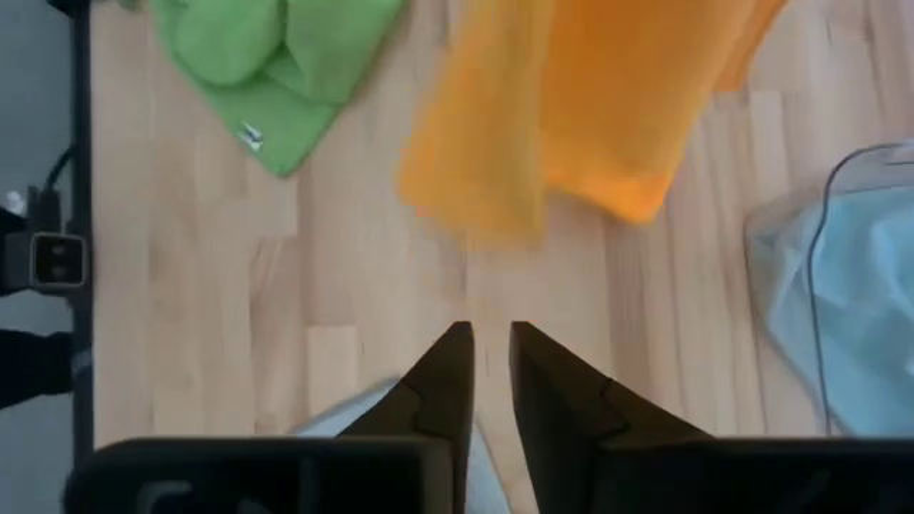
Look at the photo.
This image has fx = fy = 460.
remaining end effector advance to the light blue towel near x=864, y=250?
20.0 cm

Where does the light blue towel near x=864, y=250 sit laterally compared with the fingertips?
right 27.1 cm

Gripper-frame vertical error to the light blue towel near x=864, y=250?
down 4.8 cm

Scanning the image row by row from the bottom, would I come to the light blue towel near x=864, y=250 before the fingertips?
no

